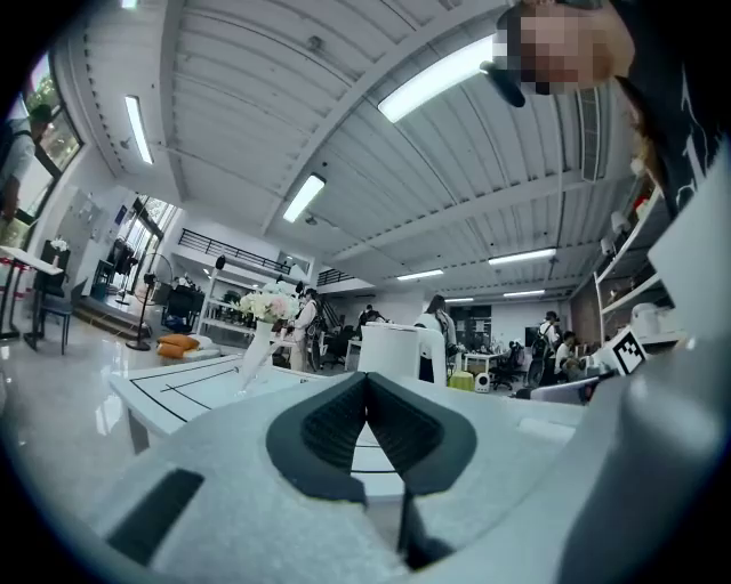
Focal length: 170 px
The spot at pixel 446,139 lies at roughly 1.33 metres from the camera.
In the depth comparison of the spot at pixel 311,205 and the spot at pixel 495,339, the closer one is the spot at pixel 311,205.
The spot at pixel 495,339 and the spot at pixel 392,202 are 4.87 metres apart.
